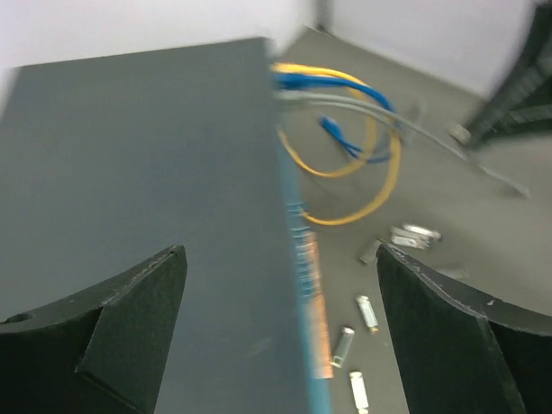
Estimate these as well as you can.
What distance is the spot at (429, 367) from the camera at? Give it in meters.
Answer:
around 0.096 m
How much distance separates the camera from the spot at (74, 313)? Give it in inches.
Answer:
around 3.1 in
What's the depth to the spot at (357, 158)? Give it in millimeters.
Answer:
around 650 mm
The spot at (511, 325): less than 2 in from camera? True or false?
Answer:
false
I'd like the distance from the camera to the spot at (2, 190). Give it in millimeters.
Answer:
around 310 mm
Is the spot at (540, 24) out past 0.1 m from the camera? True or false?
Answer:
true
